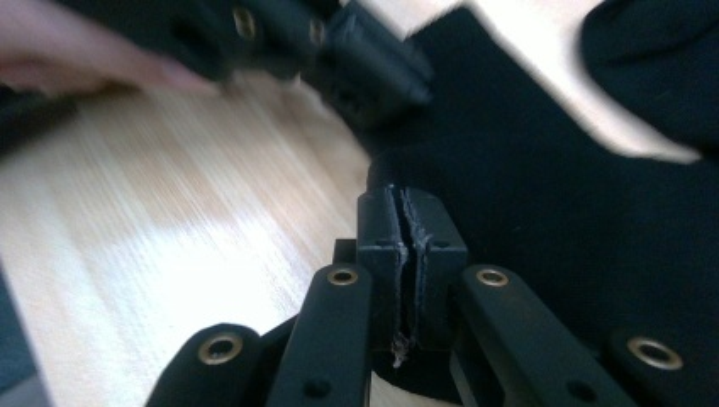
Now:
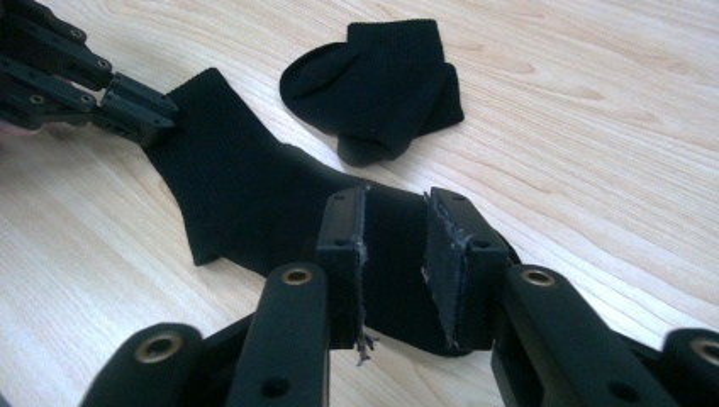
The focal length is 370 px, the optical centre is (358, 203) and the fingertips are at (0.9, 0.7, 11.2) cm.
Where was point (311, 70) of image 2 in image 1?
[649, 15]
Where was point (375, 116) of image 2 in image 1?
out of view
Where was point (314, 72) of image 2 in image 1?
[656, 19]
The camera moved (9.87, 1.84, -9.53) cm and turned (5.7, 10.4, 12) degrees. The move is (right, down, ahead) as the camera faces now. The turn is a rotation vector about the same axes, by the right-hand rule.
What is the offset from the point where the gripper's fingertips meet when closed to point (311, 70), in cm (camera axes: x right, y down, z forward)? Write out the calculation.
In image 1: (649, 15)
Lens distortion: small
With the camera's turn undone = (649, 15) rotated by (-5.7, -10.4, -12) degrees = (510, 34)
Shift in x = 510 - 311 = 199 px
Pixels from centre = 510 - 358 = 152 px
Depth = (focal length · move right - pixels from centre · move ahead) / shift = (370 · 9.87 - 152 · (-9.53)) / 199 = (3651.9 - (-1448.56)) / 199 = 5100.46 / 199 = 25.6 cm
Right of the camera = (x - centre x) · depth / focal length = (311 - 358) · 25.6 / 370 = -3.3 cm
Down from the camera = (y - centre y) · depth / focal length = (70 - 203) · 25.6 / 370 = -9.2 cm
From the fingertips = (right, down, depth) - fingertips = (-3.3, -9.2, 25.6) - (0.9, 0.7, 11.2) = (-4.2, -9.9, 14.4) cm
Is that point where the fingertips would close? no
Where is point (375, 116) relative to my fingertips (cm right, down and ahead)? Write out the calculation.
In image 1: out of view, so can't triangulate
Depth by eye ≈ 23.3 cm
Right of the camera = (x - centre x) · depth / focal length = (375 - 358) · 23.3 / 370 = 1.1 cm
Down from the camera = (y - centre y) · depth / focal length = (116 - 203) · 23.3 / 370 = -5.5 cm
From the fingertips = (right, down, depth) - fingertips = (1.1, -5.5, 23.3) - (0.9, 0.7, 11.2) = (0.2, -6.2, 12.1) cm
Is that point where the fingertips would close? no
